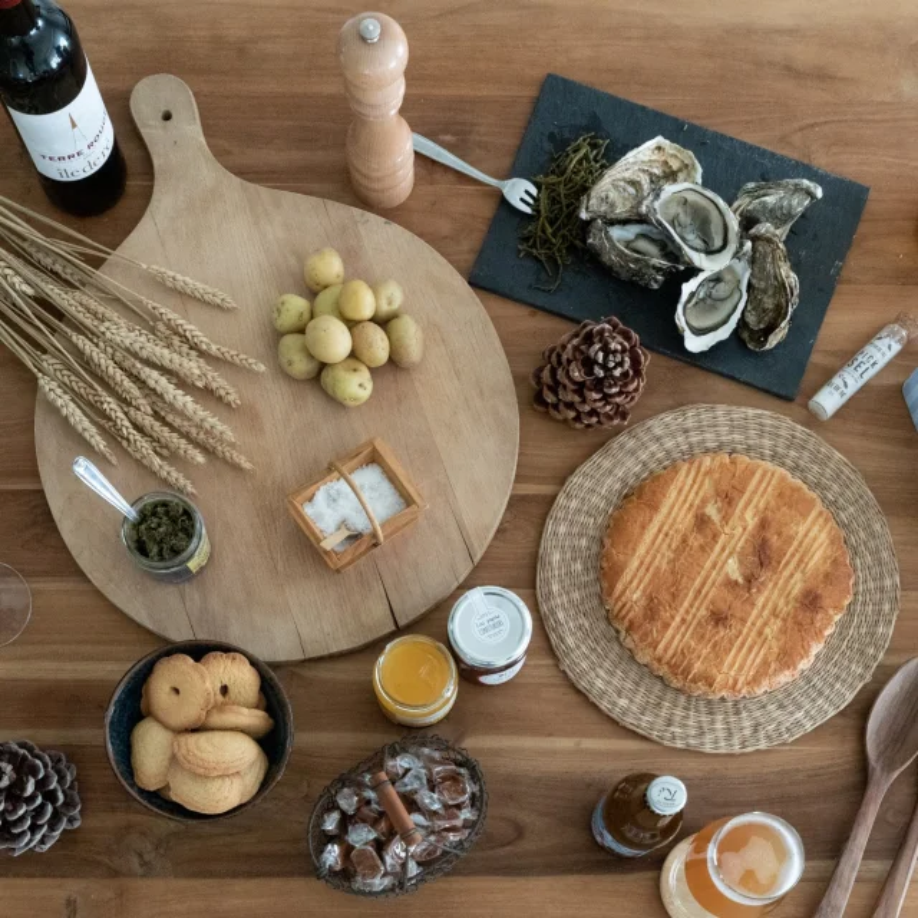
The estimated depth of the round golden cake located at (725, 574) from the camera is 1.422 m.
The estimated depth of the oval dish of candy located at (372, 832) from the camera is 1.283 m.
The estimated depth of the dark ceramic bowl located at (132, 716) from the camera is 1.311 m.
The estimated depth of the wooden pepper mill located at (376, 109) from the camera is 1.424 m.
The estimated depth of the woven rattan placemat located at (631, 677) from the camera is 1.408 m.
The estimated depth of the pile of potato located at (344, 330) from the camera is 1.429 m.
